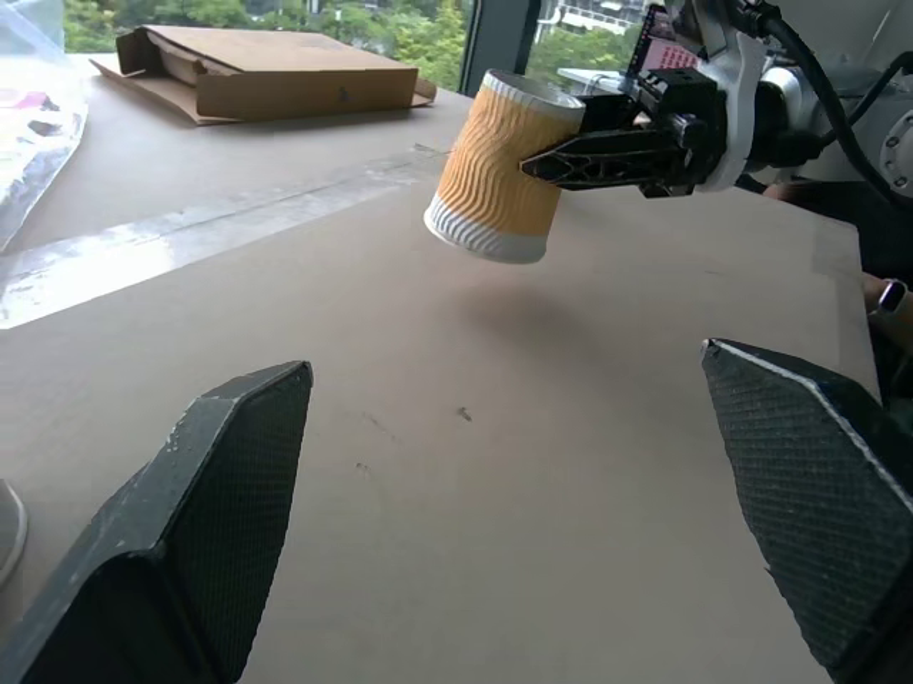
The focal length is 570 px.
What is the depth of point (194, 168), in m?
0.406
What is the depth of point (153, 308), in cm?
25.8
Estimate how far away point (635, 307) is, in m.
0.353
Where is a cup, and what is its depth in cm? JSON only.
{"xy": [490, 210], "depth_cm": 30.2}
